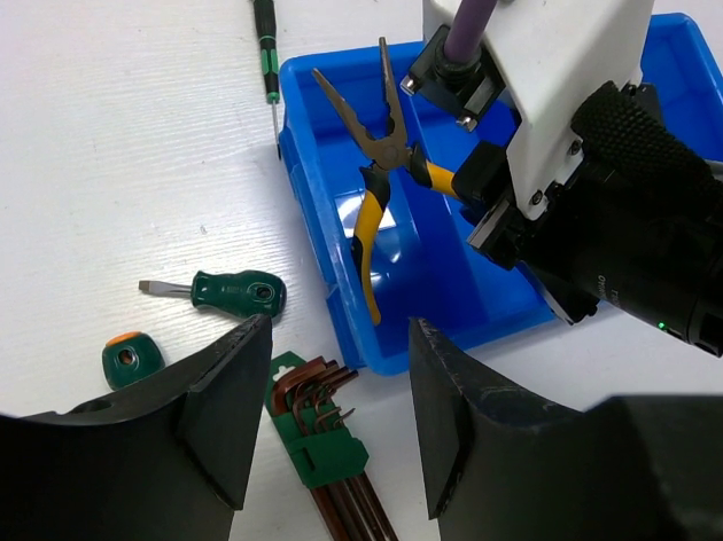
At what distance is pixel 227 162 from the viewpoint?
33.7cm

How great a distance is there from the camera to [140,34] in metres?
0.34

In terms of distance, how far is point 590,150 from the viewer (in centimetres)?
14.8

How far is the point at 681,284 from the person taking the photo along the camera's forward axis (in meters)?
0.13

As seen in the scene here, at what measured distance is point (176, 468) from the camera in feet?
0.24

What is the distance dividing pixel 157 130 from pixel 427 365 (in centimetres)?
30.7

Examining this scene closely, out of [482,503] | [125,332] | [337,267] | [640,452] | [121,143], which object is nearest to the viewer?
[640,452]

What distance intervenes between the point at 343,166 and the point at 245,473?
0.897 ft

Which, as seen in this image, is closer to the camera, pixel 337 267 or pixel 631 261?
pixel 631 261

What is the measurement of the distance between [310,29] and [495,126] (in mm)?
174

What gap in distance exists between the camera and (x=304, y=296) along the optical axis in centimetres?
32.8

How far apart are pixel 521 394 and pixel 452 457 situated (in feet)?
0.06

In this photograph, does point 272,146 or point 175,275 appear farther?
point 272,146

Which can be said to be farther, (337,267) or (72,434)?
(337,267)

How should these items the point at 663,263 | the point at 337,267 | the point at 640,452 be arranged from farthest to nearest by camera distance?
the point at 337,267, the point at 663,263, the point at 640,452

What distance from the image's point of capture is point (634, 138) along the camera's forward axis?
13.1 centimetres

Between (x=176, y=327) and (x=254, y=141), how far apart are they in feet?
0.49

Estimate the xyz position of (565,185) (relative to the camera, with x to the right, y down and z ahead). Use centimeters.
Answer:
(6.9, -2.9, 15.3)

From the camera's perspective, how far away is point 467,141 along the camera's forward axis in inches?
15.21

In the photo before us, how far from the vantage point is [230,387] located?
10.2cm

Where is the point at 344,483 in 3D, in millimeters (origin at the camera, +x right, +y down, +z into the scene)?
(-11, 141, 295)

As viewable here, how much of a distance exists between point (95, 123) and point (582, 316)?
337 millimetres

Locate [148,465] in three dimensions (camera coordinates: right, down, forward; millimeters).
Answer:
(-31, 28, 63)
